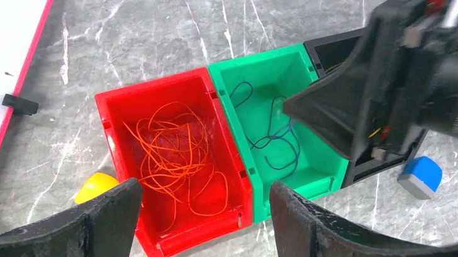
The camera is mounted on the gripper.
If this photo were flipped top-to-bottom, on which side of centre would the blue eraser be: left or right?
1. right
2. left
1
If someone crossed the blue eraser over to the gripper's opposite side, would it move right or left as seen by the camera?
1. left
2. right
1
